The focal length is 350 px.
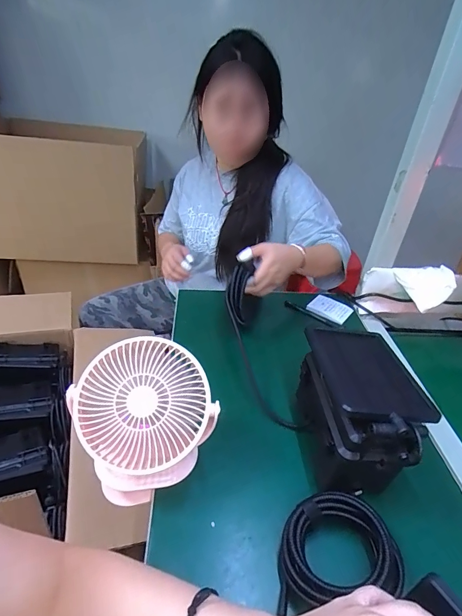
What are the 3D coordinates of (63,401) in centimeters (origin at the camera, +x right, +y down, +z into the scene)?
(-38.0, 21.2, 80.3)

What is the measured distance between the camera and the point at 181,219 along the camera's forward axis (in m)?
1.02

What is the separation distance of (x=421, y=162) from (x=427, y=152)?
0.055 feet

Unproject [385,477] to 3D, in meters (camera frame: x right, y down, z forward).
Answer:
(0.187, 0.205, 0.423)

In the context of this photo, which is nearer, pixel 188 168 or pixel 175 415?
pixel 175 415

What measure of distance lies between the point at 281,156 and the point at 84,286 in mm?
1237

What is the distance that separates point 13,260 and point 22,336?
30.05 inches

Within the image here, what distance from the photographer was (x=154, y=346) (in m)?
0.43

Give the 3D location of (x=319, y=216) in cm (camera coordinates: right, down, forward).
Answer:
(20.9, -21.5, 83.4)

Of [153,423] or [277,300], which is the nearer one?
[153,423]

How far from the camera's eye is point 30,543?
1.010 feet

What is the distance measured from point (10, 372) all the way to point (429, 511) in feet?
2.89

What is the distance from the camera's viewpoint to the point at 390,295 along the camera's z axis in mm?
755

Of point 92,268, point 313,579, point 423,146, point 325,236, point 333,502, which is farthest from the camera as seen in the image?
point 92,268

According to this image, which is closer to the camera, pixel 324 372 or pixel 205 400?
pixel 205 400

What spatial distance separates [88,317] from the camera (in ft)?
3.57

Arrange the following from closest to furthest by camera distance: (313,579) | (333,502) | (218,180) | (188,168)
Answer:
(313,579), (333,502), (218,180), (188,168)

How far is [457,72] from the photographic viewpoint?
538 mm

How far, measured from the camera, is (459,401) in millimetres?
979

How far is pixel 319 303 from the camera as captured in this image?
2.557ft

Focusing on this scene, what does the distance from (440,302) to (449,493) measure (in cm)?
37.5

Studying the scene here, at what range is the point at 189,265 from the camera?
867 millimetres

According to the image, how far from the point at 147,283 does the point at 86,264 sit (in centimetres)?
61.1
